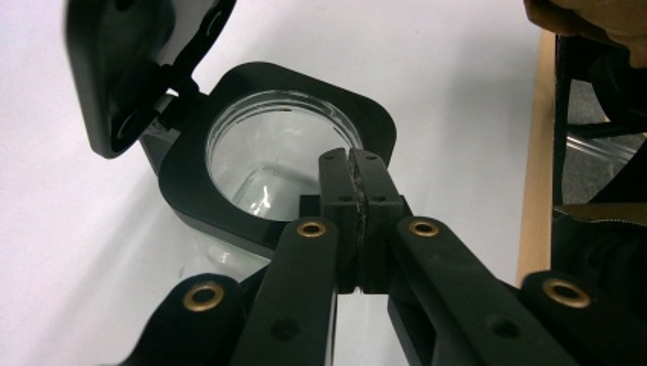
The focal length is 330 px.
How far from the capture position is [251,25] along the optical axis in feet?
0.889

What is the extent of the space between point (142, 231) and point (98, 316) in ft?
0.148

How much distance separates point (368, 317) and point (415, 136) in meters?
0.130

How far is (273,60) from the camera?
256mm

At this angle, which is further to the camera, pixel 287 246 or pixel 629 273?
pixel 629 273

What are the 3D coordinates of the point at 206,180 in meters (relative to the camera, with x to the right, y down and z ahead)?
(-0.038, -0.001, 0.110)

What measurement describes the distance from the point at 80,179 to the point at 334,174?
0.172 m

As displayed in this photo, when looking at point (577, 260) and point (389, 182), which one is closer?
point (389, 182)

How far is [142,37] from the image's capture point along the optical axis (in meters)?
0.087

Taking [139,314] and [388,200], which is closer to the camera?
[388,200]

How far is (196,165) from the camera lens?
112 mm

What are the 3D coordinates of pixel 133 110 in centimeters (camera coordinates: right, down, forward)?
(-6.3, -2.4, 11.0)

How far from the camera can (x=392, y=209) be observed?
81 mm

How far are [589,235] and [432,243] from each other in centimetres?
29.1

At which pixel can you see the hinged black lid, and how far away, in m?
(127, 63), 0.087 m

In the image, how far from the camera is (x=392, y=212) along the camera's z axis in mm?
81

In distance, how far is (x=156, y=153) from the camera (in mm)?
148

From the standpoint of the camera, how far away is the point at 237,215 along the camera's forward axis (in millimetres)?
105
